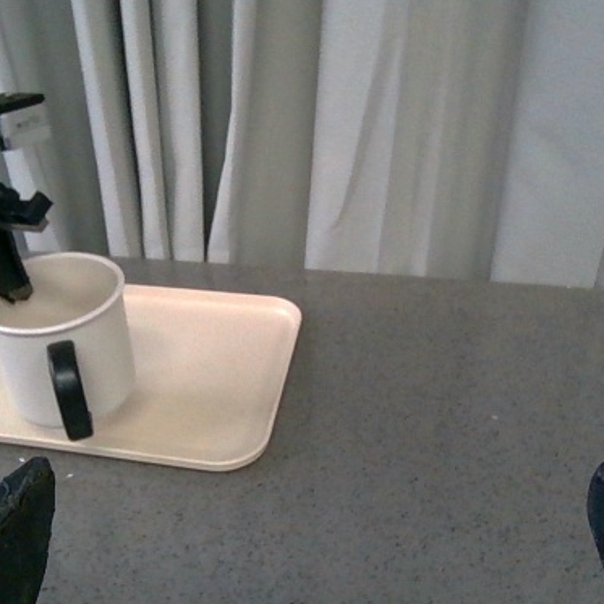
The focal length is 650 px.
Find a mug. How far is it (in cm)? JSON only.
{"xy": [62, 347], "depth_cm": 40.1}
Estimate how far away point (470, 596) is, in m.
0.352
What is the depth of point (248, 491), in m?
0.420
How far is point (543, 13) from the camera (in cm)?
51.1
